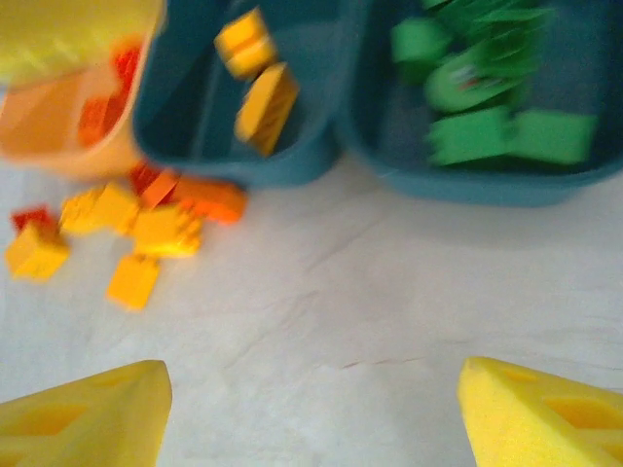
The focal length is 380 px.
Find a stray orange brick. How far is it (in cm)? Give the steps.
Position in the image: (219, 201)
Edge pixels: (175, 188), (244, 208)
Apparent size = sqrt((244 - 175)^2 + (208 - 188)^2) = 72 px
True size: about 5.6 cm
Distance = focal length * true size / apparent size = 380 * 5.6 / 72 = 29.6 cm
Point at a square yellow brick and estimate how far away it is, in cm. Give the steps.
Position in the image: (132, 282)
Edge pixels: (123, 304), (144, 256)
Apparent size = sqrt((144 - 123)^2 + (304 - 256)^2) = 52 px
True size: about 4.2 cm
Distance = focal length * true size / apparent size = 380 * 4.2 / 52 = 30.7 cm
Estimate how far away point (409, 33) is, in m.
0.27
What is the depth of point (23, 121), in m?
0.37
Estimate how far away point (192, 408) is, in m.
0.28
